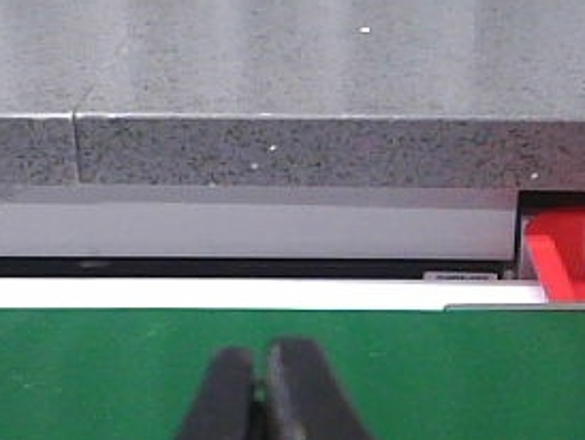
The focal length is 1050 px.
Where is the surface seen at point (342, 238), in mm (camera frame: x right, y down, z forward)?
(27, 10, 565)

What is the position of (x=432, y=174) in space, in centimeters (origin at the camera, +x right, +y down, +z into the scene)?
(7.0, -2.3, 53.0)

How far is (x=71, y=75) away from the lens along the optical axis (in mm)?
578

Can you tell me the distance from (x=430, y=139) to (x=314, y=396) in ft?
1.41

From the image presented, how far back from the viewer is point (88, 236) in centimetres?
56.7

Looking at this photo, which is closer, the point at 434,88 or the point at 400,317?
the point at 400,317

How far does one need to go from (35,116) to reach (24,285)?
0.10 m

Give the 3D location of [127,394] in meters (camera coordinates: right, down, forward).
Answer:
(-0.054, 0.057, 0.349)

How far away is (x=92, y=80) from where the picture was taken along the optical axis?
1.871 ft

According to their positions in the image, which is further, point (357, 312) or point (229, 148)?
point (229, 148)

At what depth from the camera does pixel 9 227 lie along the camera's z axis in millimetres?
564

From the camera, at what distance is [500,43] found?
0.62m

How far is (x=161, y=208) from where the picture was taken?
55.6cm

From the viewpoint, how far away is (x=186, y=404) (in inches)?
13.52

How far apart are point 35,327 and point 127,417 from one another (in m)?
0.07

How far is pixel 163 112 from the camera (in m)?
0.53

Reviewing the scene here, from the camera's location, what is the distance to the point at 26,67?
1.930 feet

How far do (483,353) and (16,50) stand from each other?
1.208ft

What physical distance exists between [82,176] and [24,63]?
10.1 cm

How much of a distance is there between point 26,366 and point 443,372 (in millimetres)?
141
